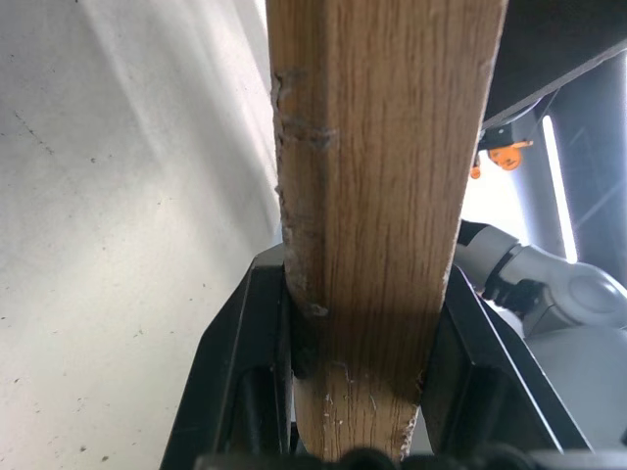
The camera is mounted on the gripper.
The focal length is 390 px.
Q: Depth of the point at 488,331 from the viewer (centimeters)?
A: About 6.3 centimeters from the camera.
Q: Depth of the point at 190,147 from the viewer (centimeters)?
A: About 25.1 centimeters from the camera.
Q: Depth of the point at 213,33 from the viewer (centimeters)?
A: About 30.0 centimeters from the camera.
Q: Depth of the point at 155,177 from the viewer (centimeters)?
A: About 21.4 centimeters from the camera.
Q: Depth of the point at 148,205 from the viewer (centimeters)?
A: About 20.5 centimeters from the camera.
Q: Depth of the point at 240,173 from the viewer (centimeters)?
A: About 31.2 centimeters from the camera.
